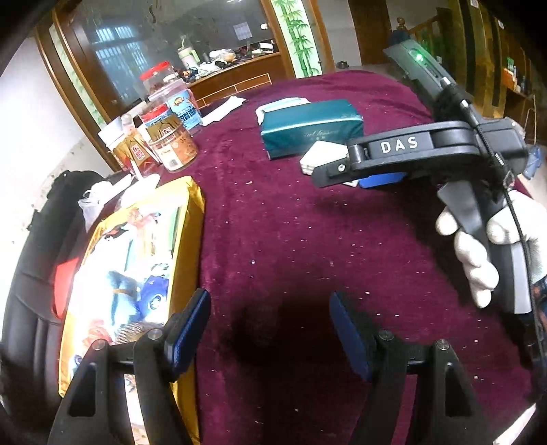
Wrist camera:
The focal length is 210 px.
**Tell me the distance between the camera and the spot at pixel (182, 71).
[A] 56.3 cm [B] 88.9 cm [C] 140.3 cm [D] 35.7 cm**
B

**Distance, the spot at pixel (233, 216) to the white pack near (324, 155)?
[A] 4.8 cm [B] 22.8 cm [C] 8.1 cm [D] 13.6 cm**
D

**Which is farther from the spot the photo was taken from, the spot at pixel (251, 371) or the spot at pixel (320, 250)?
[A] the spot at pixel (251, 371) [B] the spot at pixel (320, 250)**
B

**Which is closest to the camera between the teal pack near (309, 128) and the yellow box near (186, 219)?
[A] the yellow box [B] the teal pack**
A

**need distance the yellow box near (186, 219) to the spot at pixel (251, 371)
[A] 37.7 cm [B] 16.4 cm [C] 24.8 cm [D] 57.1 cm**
B

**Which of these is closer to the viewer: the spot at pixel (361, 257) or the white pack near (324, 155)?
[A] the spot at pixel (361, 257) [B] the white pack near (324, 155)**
A

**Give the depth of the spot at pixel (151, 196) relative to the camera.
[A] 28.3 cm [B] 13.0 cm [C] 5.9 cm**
A

